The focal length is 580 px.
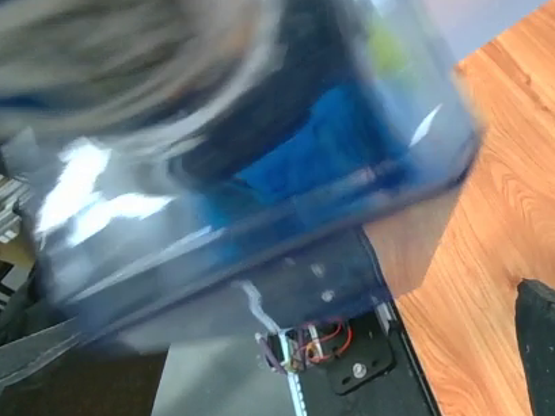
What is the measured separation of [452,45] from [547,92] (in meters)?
0.190

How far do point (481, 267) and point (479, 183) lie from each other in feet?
0.357

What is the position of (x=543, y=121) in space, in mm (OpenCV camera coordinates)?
(295, -97, 613)

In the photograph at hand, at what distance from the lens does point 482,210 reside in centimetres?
59.4

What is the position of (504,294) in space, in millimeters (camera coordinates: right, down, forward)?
(212, 81, 521)

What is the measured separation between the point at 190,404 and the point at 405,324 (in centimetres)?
28.0

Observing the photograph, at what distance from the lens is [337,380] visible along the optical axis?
1.893 ft

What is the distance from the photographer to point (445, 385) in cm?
50.6

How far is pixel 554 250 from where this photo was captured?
0.514 m

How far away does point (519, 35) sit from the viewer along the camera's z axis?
0.718 metres

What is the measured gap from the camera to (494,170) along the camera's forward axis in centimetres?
61.5

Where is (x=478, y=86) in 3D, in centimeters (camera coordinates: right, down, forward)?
(25.3, -15.5, 70.9)

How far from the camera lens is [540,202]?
1.819 ft

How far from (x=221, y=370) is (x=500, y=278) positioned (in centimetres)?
34.2

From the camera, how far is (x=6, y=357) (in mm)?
102

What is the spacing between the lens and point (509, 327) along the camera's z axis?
49.9cm

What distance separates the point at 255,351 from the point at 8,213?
881mm
